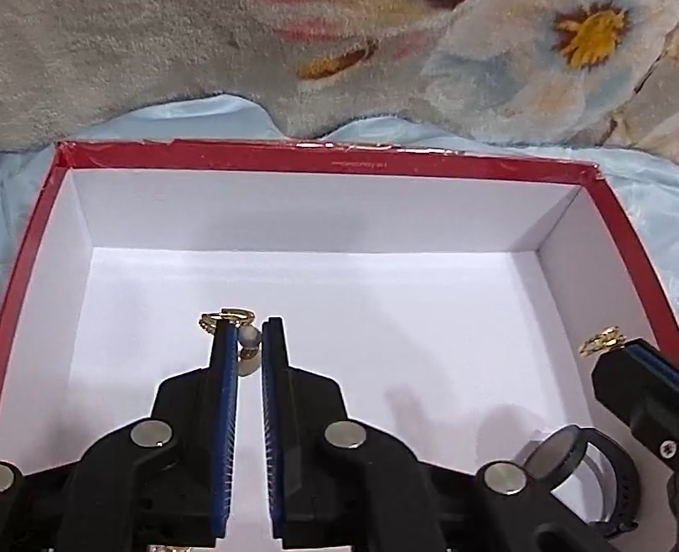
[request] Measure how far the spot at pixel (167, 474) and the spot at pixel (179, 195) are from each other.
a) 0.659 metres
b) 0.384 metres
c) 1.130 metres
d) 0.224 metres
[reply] d)
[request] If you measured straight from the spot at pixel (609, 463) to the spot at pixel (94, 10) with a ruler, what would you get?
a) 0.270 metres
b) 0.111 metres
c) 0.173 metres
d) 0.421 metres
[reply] d)
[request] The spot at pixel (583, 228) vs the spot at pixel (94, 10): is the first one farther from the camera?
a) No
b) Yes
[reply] b)
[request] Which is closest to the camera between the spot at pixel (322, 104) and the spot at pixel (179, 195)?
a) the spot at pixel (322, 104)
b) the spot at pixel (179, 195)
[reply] b)
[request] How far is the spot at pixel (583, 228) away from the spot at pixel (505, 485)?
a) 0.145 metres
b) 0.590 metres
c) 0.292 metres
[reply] c)
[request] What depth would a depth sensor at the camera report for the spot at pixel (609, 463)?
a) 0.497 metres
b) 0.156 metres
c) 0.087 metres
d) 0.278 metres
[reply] d)
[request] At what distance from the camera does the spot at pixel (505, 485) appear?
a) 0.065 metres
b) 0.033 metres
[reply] a)
